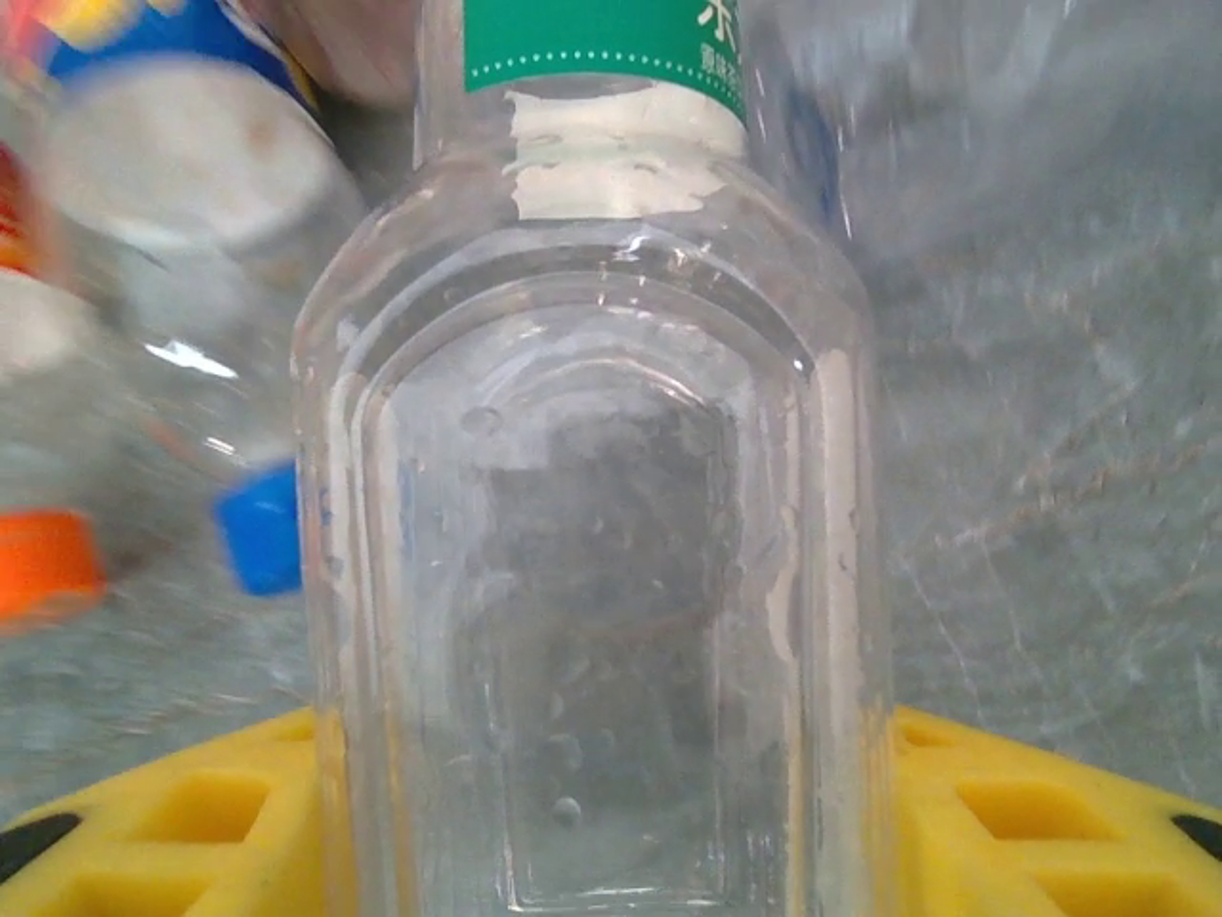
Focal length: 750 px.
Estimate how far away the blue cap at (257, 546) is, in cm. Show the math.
Physical span ≈ 2.2 cm
Opposite edges: (253, 475), (261, 595)
Span in the image = sqrt((261 - 253)^2 + (595 - 475)^2) = 120 px
Distance = focal length * physical span / span in the image = 750 * 2.2 / 120 = 13.8 cm
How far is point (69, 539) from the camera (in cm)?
16.0
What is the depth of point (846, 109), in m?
0.179
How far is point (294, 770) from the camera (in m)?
0.071
